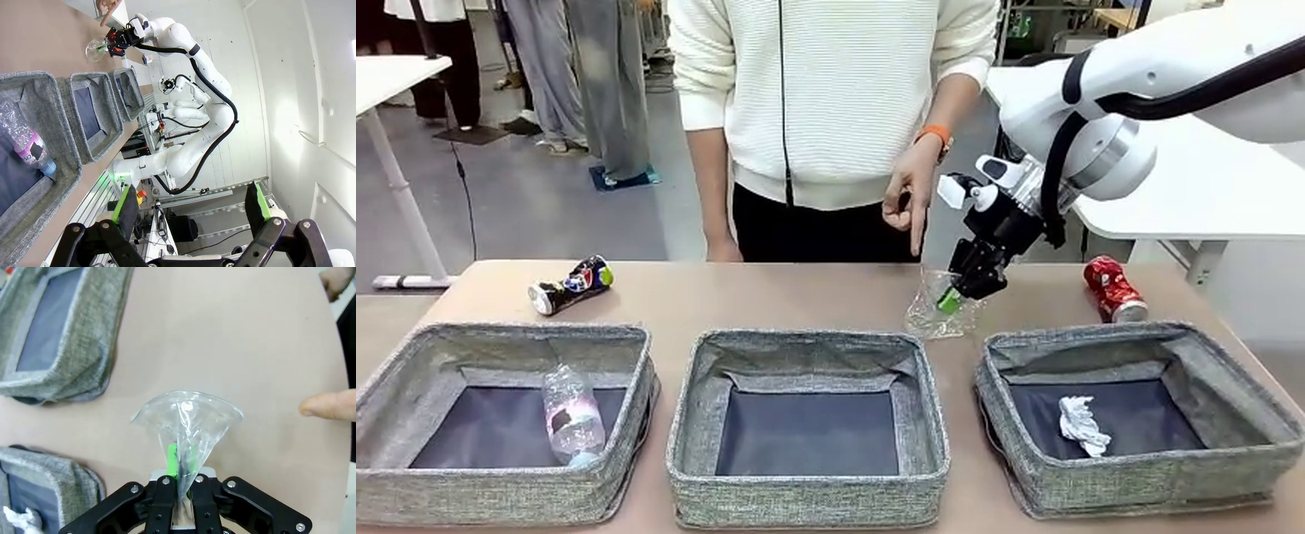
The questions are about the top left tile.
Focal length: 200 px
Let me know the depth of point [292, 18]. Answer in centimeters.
Point [292, 18] sits about 196.6 cm away.
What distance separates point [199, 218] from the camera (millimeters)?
It's 3545 mm away.
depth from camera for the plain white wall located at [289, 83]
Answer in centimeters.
About 252.1 cm from the camera.
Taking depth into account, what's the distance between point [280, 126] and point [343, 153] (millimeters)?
1452 mm
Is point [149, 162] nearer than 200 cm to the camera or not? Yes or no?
yes
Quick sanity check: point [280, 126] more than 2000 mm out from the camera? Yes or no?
yes
